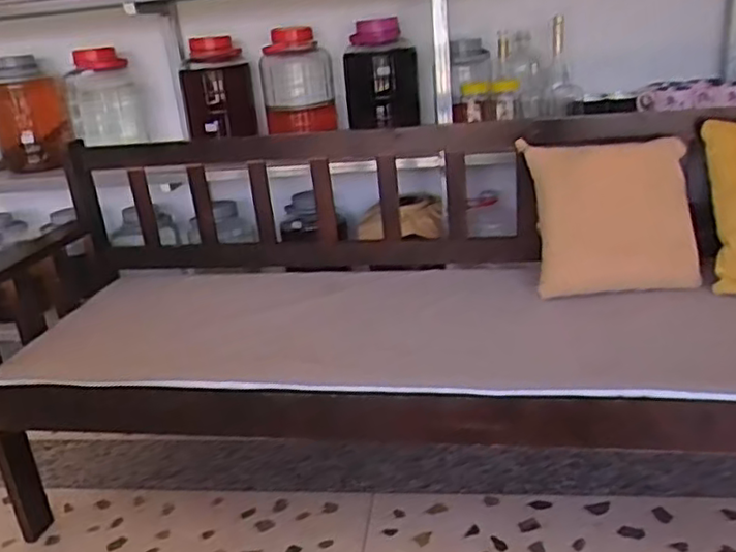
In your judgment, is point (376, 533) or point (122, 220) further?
point (122, 220)

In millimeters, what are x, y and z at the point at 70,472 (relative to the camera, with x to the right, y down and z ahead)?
(-743, 492, 1701)

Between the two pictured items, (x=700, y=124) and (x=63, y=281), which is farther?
(x=63, y=281)

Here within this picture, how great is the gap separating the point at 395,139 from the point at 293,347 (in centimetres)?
57.6

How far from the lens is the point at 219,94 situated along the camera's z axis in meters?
1.951

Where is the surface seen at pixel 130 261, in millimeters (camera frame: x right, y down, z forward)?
(-777, -49, 2228)

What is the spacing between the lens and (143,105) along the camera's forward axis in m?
2.122

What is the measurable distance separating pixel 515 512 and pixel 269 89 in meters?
1.320

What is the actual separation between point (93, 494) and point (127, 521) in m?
0.154

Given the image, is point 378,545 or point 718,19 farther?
point 718,19

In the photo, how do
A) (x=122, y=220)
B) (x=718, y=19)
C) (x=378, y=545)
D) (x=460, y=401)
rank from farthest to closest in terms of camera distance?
(x=122, y=220) → (x=718, y=19) → (x=378, y=545) → (x=460, y=401)

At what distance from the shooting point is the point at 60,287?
5.318 feet

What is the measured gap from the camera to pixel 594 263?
4.934 feet

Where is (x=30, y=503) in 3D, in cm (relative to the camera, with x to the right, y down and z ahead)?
(-72.7, 49.1, 146.5)

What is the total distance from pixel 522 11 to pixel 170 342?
1.257 m

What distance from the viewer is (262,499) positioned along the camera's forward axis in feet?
5.148

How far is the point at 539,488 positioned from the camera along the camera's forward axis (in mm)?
1593

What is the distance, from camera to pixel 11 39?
6.819 feet

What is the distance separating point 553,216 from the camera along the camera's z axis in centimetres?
146.5

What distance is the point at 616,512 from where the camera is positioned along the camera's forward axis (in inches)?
58.52

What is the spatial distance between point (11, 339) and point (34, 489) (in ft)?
1.085

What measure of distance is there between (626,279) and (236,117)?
1.215 m

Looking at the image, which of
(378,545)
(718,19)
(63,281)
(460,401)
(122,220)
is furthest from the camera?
(122,220)
